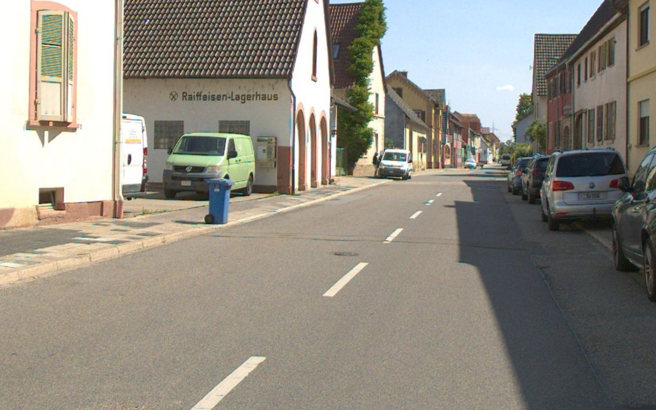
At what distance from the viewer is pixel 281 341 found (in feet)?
25.3

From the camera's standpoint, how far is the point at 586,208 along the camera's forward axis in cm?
1892

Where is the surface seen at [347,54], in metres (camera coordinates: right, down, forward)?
(1.26, -9.21, 58.56)

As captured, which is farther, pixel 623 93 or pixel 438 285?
pixel 623 93

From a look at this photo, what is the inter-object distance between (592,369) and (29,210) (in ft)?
37.5

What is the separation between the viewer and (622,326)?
8.69 m

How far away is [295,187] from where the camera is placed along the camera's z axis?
35222 mm

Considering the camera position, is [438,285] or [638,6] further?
[638,6]

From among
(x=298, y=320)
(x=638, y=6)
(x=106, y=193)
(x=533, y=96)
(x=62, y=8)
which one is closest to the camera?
(x=298, y=320)

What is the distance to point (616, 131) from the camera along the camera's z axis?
103ft

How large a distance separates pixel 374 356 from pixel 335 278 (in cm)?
426

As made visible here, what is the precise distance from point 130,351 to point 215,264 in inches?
216

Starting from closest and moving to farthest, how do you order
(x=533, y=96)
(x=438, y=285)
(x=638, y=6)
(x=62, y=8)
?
(x=438, y=285)
(x=62, y=8)
(x=638, y=6)
(x=533, y=96)

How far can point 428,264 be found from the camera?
13.1 metres

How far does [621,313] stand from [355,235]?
814 cm

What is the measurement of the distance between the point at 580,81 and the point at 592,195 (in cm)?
2566

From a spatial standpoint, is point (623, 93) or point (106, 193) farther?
point (623, 93)

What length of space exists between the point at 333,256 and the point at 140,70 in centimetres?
2155

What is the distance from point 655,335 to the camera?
326 inches

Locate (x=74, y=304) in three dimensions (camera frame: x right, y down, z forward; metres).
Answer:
(-2.53, 0.94, 9.13)

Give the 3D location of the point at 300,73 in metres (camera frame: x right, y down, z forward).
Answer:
(-1.03, -4.67, 33.98)

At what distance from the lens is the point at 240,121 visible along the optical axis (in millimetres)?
32802

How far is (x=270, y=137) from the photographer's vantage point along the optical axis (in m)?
32.5
